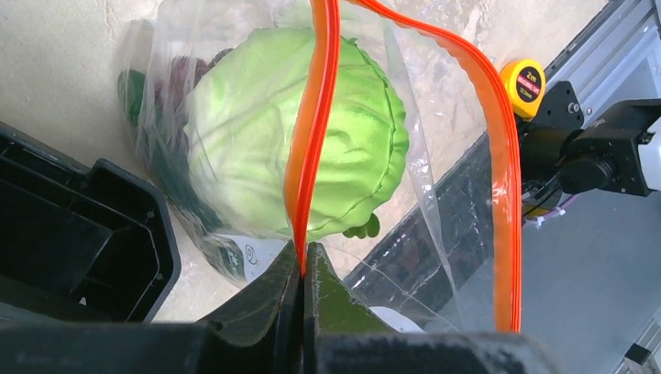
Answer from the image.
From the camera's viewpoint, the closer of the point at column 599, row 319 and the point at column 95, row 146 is the point at column 95, row 146.
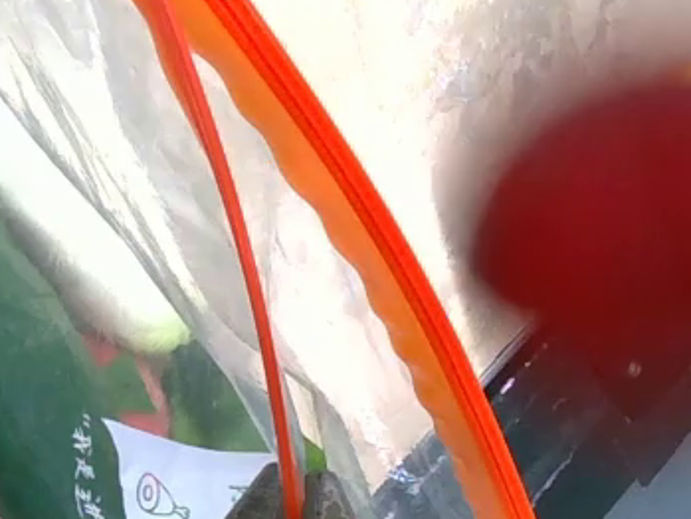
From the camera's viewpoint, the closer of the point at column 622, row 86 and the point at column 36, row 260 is the point at column 36, row 260.
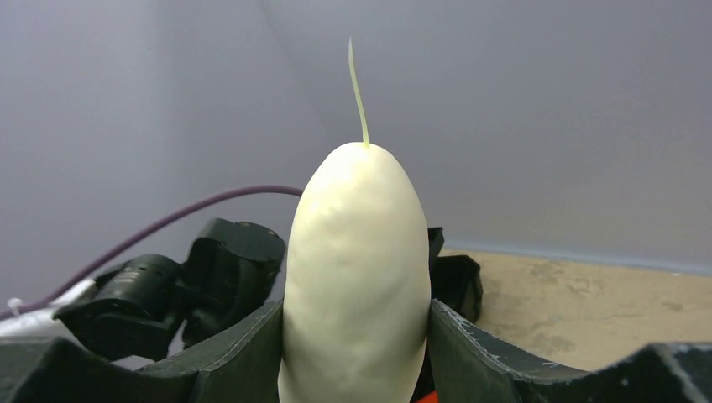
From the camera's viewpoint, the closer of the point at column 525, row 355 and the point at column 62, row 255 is the point at column 525, row 355.
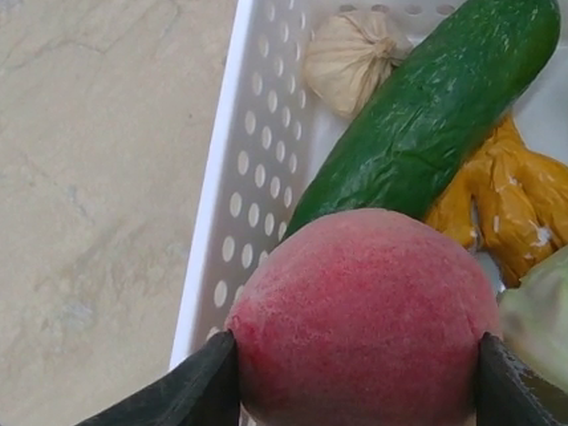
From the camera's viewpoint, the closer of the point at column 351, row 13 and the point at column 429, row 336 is the point at column 429, row 336.
